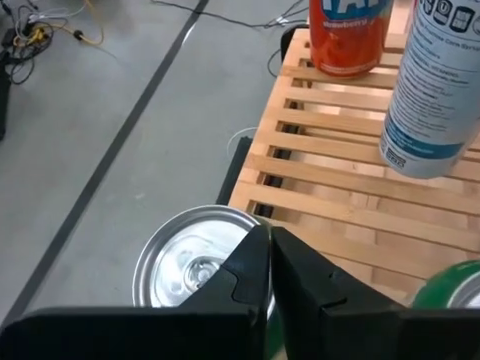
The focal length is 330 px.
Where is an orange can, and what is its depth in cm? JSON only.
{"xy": [349, 21], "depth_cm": 24.3}
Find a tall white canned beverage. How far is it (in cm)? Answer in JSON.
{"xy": [475, 38], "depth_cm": 13.4}
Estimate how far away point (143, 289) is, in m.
0.116
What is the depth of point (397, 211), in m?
0.240
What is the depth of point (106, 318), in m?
0.034
